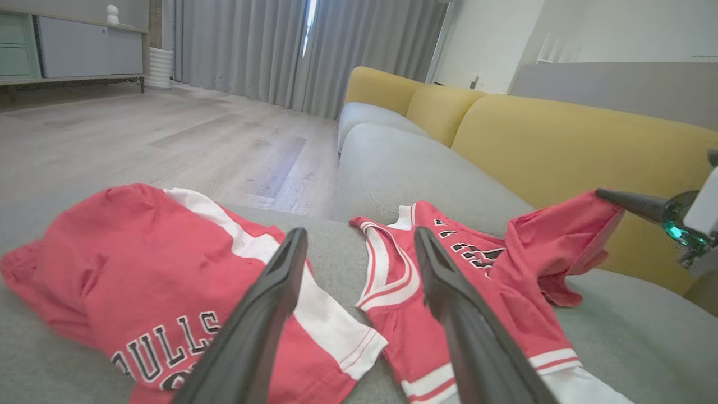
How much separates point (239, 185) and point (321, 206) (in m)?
0.378

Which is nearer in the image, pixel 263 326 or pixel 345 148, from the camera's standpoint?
pixel 263 326

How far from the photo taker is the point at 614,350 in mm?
262

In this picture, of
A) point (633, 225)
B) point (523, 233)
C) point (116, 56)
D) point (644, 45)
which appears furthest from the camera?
point (116, 56)

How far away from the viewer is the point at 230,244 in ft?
0.773

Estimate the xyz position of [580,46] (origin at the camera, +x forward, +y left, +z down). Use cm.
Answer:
(149.5, -126.2, -95.9)

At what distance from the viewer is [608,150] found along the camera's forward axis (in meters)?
0.679

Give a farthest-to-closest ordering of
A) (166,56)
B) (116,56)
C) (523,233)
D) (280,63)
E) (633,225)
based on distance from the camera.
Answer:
1. (280,63)
2. (166,56)
3. (116,56)
4. (633,225)
5. (523,233)

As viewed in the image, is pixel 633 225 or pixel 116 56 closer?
pixel 633 225

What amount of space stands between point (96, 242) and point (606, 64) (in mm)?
1601

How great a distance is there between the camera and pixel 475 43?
2.198 meters

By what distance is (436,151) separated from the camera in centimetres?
114.2

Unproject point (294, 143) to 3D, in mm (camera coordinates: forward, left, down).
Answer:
(2036, 479, -532)

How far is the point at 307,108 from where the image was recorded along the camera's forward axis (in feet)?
11.132

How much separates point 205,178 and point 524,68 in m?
1.825

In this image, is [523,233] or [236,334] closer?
[236,334]

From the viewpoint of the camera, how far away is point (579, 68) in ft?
3.901

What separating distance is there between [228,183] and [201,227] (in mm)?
1068

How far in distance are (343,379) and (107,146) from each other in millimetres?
1638

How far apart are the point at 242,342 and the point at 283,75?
3.674 m

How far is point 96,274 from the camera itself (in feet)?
0.490

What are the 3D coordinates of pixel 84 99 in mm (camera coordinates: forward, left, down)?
(1746, 1846, -777)

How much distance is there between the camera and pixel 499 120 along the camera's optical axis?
1.184 metres
